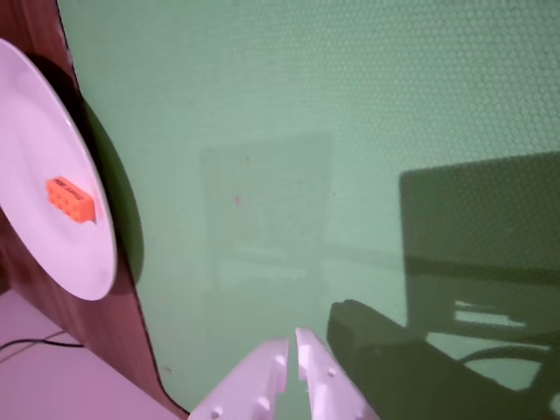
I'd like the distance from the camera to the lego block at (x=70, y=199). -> roughly 19.9 centimeters
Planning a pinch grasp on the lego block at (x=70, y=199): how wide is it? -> roughly 2.0 centimeters
